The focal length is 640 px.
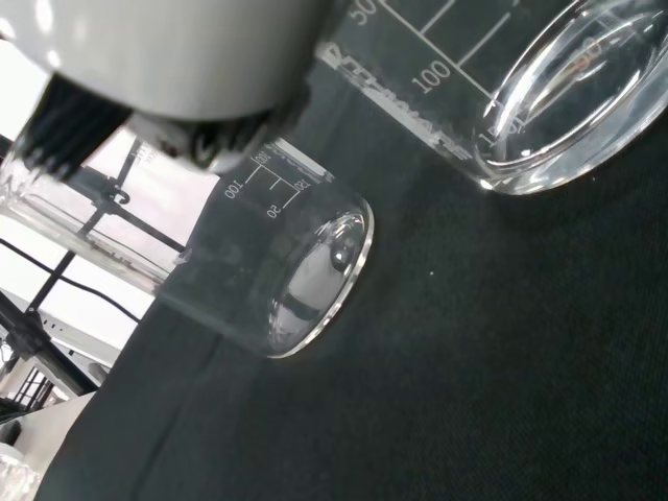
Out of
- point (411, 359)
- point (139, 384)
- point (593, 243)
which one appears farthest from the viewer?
point (139, 384)

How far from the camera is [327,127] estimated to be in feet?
1.14

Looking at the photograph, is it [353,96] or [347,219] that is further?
[353,96]

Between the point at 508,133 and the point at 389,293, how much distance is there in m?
0.06

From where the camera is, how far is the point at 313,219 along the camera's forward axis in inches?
9.09

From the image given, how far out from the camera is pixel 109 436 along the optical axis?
380 millimetres

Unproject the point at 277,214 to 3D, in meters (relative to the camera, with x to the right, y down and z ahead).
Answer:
(-0.022, -0.014, 0.231)

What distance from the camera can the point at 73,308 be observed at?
2.39 metres

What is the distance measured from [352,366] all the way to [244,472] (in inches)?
2.09

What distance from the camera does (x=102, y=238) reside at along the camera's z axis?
0.635ft

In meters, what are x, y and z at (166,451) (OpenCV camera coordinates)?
(-0.073, 0.085, 0.274)

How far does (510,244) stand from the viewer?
14.3 centimetres

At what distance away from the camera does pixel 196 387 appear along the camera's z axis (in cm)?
28.7

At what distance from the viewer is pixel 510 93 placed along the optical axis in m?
0.13

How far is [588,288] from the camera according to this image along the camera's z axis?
116mm

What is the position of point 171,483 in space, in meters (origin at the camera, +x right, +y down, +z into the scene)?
(-0.063, 0.089, 0.246)

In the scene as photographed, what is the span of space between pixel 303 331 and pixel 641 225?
0.12 meters

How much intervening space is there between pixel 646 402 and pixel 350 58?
82 millimetres

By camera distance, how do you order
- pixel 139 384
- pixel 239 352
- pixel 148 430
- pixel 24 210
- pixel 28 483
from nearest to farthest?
pixel 24 210, pixel 239 352, pixel 148 430, pixel 139 384, pixel 28 483

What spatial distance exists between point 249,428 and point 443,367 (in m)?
0.09

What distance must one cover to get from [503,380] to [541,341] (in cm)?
1.0

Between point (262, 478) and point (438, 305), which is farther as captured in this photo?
point (262, 478)
